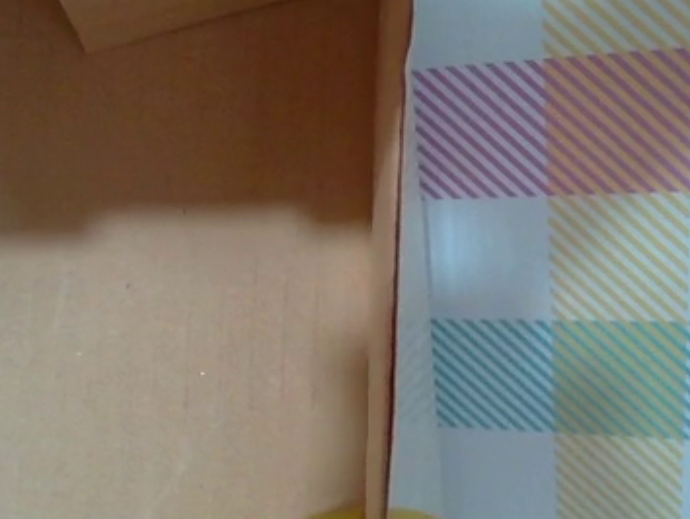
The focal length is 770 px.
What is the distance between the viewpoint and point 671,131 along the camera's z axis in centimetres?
46.4

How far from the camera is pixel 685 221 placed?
478 mm

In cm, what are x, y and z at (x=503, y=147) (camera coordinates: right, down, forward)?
(10.4, -7.3, 49.7)

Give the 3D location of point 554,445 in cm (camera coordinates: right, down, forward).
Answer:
(15.2, 13.5, 55.2)

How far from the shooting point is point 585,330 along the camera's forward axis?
1.702 ft

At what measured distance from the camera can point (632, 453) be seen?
1.758ft

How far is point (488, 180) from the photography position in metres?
0.507

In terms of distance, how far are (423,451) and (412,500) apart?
0.039m

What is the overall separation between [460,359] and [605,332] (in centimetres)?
10.2

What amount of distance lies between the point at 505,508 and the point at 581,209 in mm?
240

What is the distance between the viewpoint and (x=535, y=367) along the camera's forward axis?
53.8 centimetres

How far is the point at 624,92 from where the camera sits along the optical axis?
466 mm

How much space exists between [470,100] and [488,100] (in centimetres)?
1.1

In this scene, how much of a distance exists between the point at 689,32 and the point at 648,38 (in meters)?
0.023

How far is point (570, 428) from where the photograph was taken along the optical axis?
54.5 centimetres

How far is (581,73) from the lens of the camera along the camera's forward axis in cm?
47.0

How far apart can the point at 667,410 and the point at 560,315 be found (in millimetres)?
99

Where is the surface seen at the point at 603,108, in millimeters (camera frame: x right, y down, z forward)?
(160, -94, 472)
